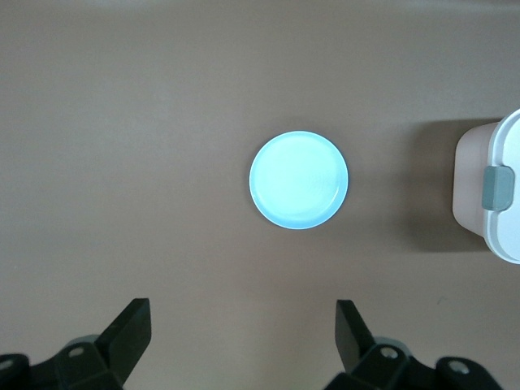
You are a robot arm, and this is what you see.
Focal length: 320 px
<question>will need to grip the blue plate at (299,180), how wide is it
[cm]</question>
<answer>18.8 cm</answer>
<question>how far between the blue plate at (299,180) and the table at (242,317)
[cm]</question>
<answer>30.8 cm</answer>
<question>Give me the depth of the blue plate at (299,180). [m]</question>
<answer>0.610 m</answer>
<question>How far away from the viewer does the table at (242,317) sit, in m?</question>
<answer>0.657 m</answer>
